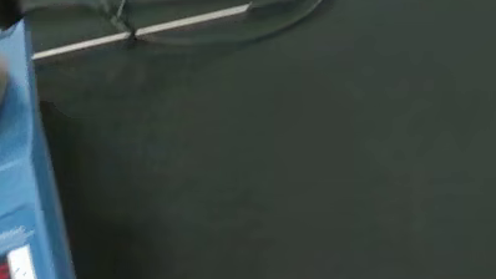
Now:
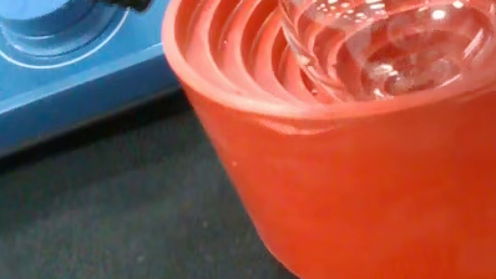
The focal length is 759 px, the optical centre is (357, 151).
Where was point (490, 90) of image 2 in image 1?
out of view
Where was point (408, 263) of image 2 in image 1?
out of view
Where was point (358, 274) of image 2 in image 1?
out of view
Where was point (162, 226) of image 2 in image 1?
out of view
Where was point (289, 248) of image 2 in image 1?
out of view
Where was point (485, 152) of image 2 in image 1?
out of view
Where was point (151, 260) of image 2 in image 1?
out of view
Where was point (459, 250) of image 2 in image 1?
out of view
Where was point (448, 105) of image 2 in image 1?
out of view
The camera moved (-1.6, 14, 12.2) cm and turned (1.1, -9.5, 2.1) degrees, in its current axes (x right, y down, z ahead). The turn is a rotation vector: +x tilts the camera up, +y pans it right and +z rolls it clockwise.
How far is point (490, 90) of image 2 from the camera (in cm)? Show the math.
Same point in image 1: out of view, so can't triangulate
Depth ≈ 11.4 cm
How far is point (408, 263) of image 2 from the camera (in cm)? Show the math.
Same point in image 1: out of view, so can't triangulate
Depth ≈ 13.9 cm
